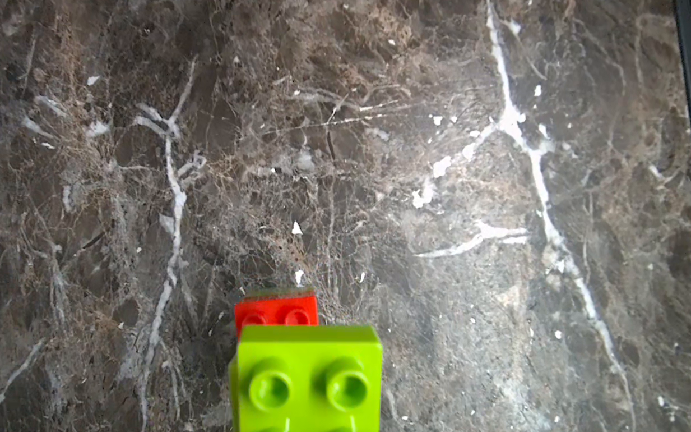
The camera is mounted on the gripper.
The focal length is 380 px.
the spot at pixel x=338, y=12 depth from viewpoint (millimeters) ... 259
the spot at pixel x=297, y=412 distance from the spot at pixel x=320, y=363 (millimeters) ... 11
closer to camera (the spot at pixel x=38, y=281 vs the spot at pixel x=297, y=412) ... spot at pixel x=297, y=412
estimated depth of the spot at pixel x=556, y=209 (millimeters) ... 259
camera range to the spot at pixel x=3, y=192 (millimeters) ... 223
depth to the spot at pixel x=320, y=363 (millimeters) ... 79
the spot at pixel x=630, y=373 depth (millimeters) ... 251
